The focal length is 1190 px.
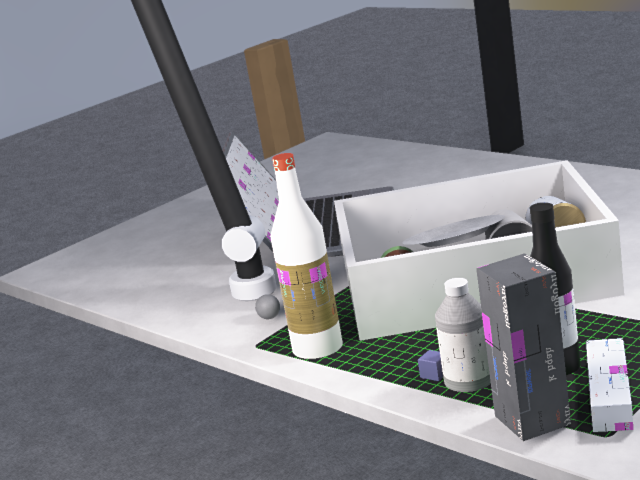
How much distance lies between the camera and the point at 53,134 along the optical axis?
6.085m

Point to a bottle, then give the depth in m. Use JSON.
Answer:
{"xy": [303, 269], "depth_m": 1.702}

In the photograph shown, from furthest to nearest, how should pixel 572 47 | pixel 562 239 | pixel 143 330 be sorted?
pixel 572 47
pixel 143 330
pixel 562 239

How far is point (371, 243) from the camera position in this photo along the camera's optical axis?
2.038 metres

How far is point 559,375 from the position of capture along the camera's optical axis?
1.443 m

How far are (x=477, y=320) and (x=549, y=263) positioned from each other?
0.389ft

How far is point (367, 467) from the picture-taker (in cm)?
271.2

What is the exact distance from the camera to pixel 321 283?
67.69 inches

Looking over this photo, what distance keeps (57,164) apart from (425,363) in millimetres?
4174

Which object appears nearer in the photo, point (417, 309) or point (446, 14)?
point (417, 309)

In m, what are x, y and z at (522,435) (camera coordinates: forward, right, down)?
(1.450, 0.246, 0.237)

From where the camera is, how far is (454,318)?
1.556 m

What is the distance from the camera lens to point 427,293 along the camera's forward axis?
1762 millimetres

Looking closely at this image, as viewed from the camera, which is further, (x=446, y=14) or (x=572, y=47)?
(x=446, y=14)

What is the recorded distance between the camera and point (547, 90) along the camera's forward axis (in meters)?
5.348

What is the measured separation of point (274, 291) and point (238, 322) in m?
0.117

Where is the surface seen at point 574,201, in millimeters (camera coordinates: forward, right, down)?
(1955, 416, -63)

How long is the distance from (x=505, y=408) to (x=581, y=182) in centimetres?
55.7
